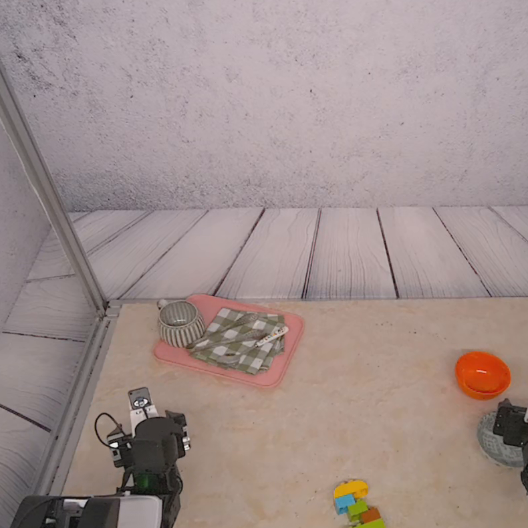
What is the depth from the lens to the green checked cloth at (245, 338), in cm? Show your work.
True size ≈ 17.8 cm
Edges: (208, 326), (282, 349)
Size in the image = √((282 − 208)² + (349 − 326)²) = 77 px
Focal length ≈ 500 px
Depth = focal length × true size ÷ size in the image = 500 × 17.8 ÷ 77 = 115.6 cm
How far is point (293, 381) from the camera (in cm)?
108.9
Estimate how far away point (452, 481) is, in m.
0.94
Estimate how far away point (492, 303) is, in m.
1.25
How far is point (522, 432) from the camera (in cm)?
85.1
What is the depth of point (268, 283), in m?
1.24
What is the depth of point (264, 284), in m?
1.24
